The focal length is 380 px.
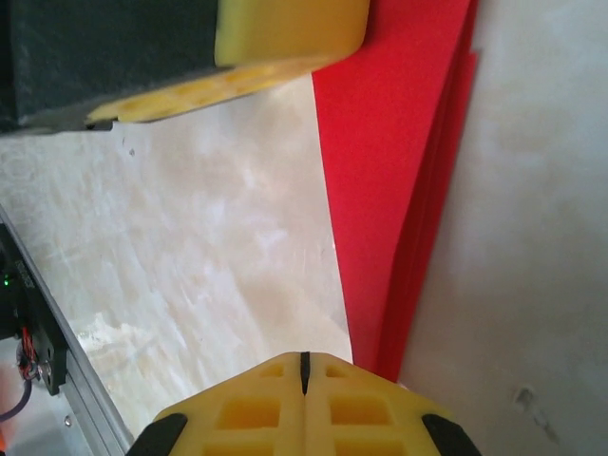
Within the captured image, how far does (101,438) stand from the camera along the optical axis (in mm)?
279

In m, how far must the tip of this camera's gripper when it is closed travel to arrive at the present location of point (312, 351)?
0.024

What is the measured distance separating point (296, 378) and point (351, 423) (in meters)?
0.014

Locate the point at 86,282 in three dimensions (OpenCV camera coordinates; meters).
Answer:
(-0.146, 0.034, 0.249)

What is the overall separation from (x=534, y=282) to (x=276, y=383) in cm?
5.5

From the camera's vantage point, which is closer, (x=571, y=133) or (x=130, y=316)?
(x=571, y=133)

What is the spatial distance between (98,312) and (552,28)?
26.8cm

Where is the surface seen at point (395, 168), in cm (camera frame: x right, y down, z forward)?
(2.1, -1.4, 8.4)

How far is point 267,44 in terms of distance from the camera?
0.207ft

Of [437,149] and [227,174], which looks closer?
[437,149]

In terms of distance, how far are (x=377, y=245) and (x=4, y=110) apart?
78 millimetres

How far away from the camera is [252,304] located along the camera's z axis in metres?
0.133

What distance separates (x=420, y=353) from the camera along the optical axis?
92 mm

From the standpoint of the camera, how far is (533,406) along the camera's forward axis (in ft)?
0.250

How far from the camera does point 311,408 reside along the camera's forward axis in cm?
6.5

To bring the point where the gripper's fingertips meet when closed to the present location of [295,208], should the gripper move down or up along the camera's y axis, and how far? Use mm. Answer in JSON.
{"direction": "up", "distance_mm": 42}

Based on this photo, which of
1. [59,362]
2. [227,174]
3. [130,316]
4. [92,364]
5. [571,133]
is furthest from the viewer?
[59,362]

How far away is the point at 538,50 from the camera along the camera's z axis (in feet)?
0.219

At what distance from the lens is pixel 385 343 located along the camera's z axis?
0.298 feet

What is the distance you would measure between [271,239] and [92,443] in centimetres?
28.5

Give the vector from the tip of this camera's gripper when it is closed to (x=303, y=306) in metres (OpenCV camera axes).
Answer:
(-0.001, -0.012, 0.023)

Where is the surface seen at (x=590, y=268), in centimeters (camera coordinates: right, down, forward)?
(5.2, 0.7, 6.7)

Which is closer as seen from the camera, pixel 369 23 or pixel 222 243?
pixel 369 23

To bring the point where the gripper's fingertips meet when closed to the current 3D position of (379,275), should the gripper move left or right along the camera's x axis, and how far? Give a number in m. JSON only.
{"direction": "right", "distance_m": 0.018}

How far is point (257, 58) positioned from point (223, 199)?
78 mm

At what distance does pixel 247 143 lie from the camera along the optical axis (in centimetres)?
12.2

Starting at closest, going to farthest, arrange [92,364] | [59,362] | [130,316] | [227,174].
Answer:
[227,174], [130,316], [92,364], [59,362]
